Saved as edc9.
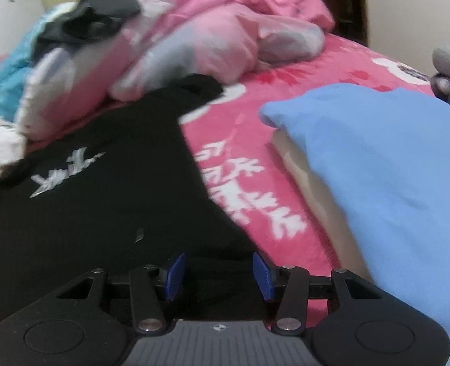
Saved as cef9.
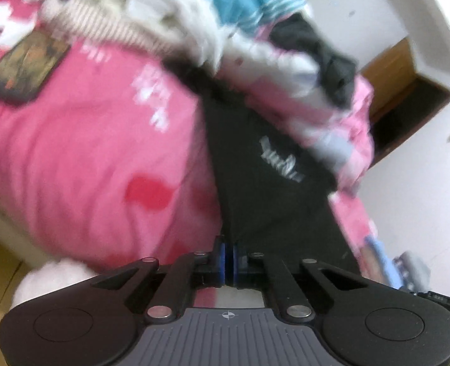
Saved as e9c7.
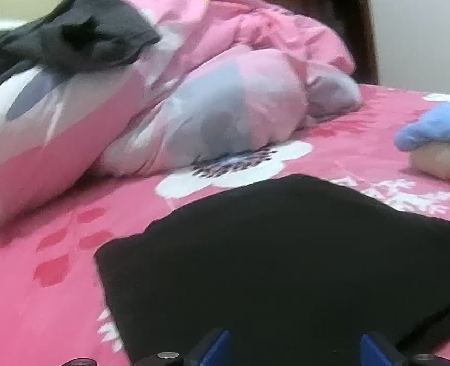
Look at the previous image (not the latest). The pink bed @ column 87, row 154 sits 7.3in from the camera.
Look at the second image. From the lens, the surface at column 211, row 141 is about 13.4in away.
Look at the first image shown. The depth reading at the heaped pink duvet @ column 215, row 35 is 15.3in.
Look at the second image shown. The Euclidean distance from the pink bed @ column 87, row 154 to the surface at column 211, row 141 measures 7.4in.
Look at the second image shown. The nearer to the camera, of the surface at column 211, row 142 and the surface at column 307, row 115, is the surface at column 211, row 142.
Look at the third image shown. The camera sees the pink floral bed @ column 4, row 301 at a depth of 13.6in.
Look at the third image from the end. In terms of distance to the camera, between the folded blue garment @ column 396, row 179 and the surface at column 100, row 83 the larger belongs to the surface at column 100, row 83.
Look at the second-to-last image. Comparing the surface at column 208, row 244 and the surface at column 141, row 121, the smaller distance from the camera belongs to the surface at column 208, row 244.
